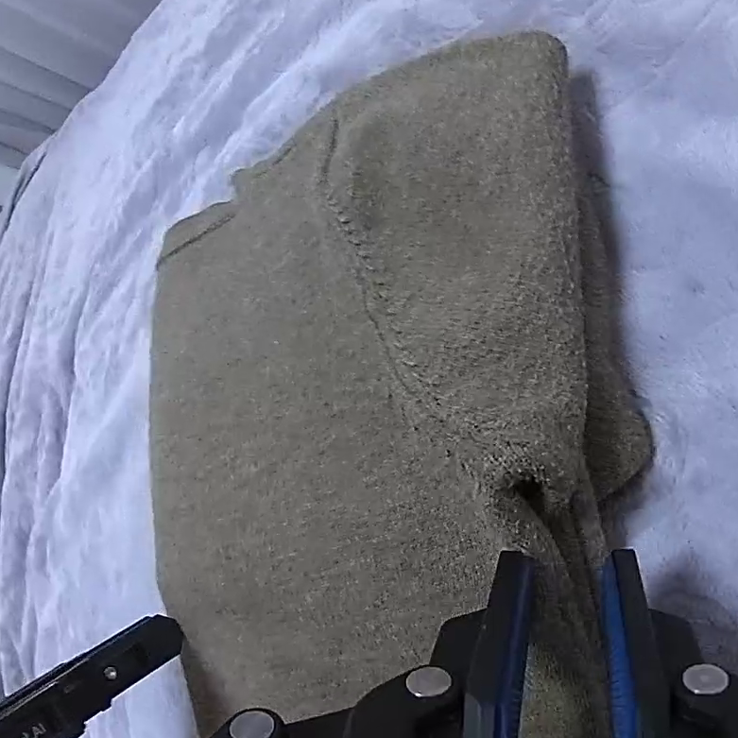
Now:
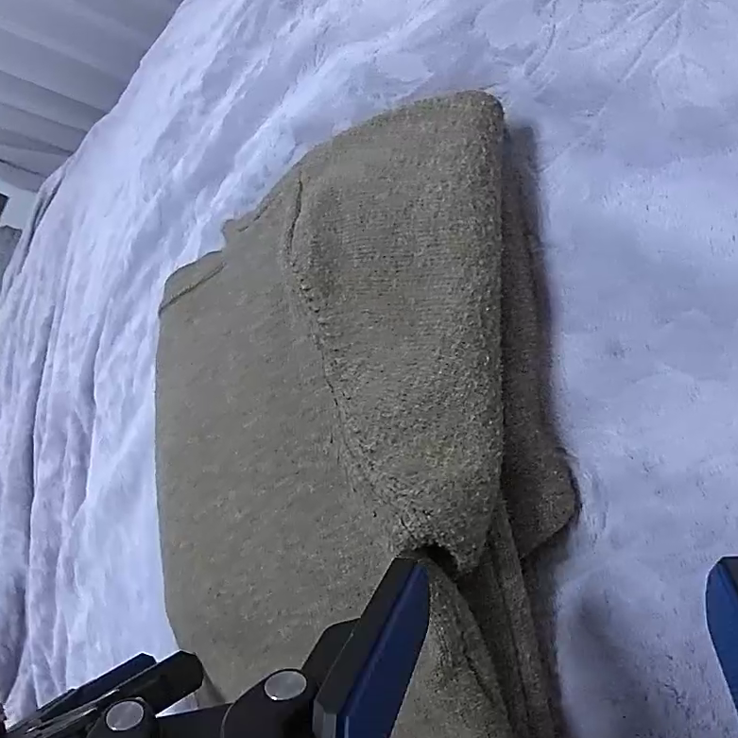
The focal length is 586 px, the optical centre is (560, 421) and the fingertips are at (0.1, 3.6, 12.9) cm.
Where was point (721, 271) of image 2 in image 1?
out of view
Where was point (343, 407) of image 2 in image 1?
[392, 342]
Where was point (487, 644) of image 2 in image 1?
[577, 595]
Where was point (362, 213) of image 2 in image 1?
[417, 142]
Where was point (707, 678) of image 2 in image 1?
out of view
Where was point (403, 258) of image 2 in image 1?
[465, 187]
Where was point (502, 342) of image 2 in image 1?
[582, 273]
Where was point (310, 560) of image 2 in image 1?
[349, 512]
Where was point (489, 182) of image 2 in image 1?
[563, 116]
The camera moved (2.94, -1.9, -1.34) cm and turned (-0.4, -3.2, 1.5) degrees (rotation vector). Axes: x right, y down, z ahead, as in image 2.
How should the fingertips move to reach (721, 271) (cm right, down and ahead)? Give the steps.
In image 1: out of view, so can't triangulate
Estimated depth ~ 14.9 cm
Right of the camera ~ 4.3 cm
Down from the camera ~ -4.0 cm
Offset = (right, down, depth) - fingertips = (4.3, -4.0, 14.9) - (0.1, 3.6, 12.9) = (4.2, -7.6, 2.0) cm
Is that point where the fingertips would close? no
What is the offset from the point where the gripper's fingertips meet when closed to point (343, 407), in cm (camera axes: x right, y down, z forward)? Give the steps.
In image 1: (392, 342)
Lens distortion: small
With the camera's turn undone = (392, 342) rotated by (0.4, 3.2, -1.5) degrees = (425, 343)
Shift in x = 425 - 343 = 82 px
Pixels from centre = 425 - 560 = -135 px
Depth = (focal length * move right - pixels from centre * move ahead) / shift = (586 * 2.94 - (-135) * (-1.34)) / 82 = (1722.84 - 180.9) / 82 = 1541.94 / 82 = 18.8 cm
Right of the camera ~ -7.3 cm
Down from the camera ~ -0.5 cm
Offset = (right, down, depth) - fingertips = (-7.3, -0.5, 18.8) - (0.1, 3.6, 12.9) = (-7.4, -4.1, 5.9) cm
Is that point where the fingertips would close? no
